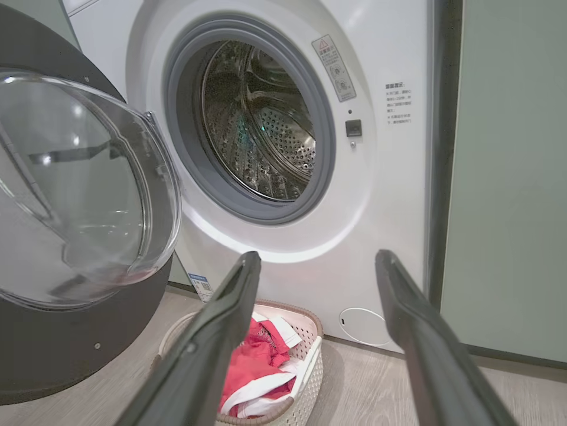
pixel column 479, row 34 depth (from camera) (centimeters) ... 29.8
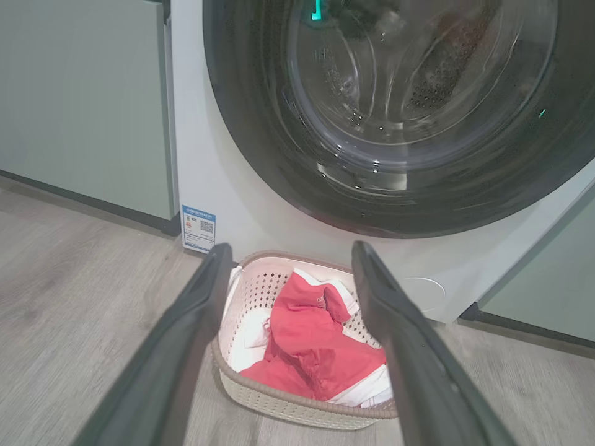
pixel column 85, row 362 depth (from camera) (centimeters) ... 48.7
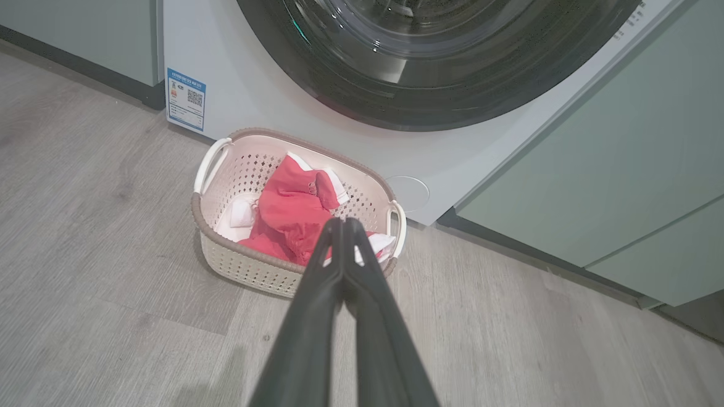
pixel column 18, row 253 depth (from camera) (centimeters) ... 38.6
